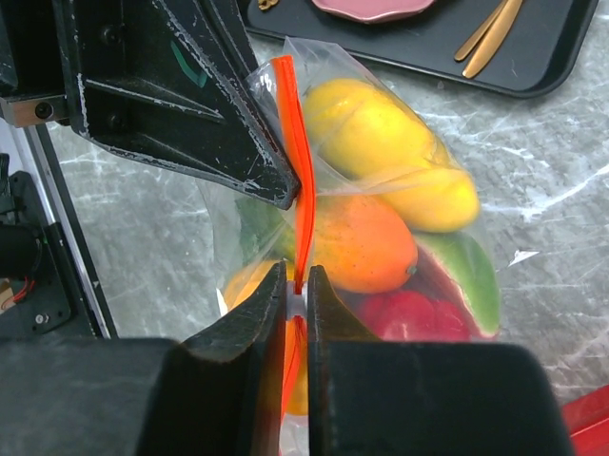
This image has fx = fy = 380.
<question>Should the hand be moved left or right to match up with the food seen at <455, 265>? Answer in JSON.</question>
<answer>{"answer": "right"}</answer>
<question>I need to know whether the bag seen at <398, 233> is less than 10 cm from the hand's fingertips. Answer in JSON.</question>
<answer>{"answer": true}</answer>
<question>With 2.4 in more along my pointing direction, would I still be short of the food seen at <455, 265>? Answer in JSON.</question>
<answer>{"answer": false}</answer>
